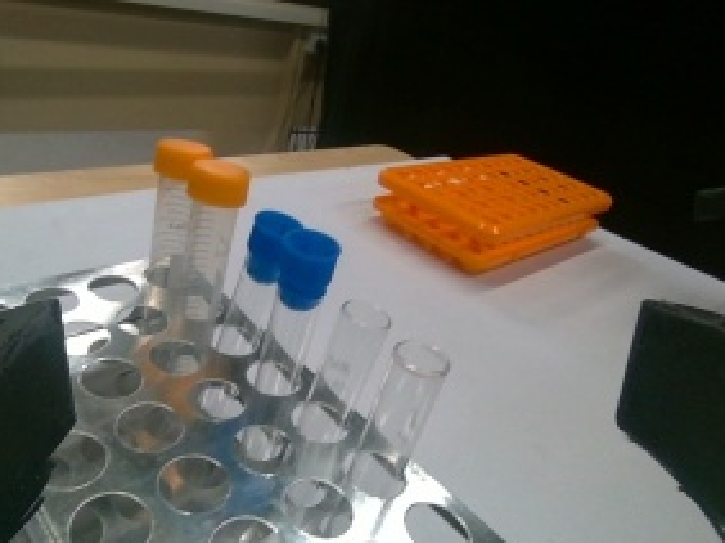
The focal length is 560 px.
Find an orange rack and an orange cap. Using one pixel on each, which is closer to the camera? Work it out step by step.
Orange rack: at (487, 209), depth ~ 45.9 cm
Orange cap: at (219, 181), depth ~ 18.2 cm
Compare the depths: 18.2 < 45.9
Closer to the camera: orange cap
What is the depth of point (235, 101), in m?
1.84
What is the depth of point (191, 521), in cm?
13.9
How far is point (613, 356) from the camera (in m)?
0.39
